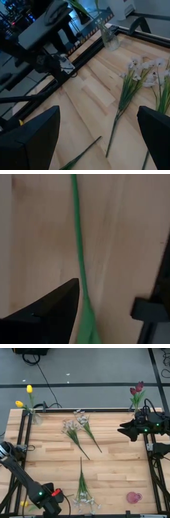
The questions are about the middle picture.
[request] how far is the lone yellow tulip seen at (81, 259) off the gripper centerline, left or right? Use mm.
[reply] 35 mm to the left, more or less.
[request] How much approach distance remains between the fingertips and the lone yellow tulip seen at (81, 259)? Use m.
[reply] About 0.048 m.
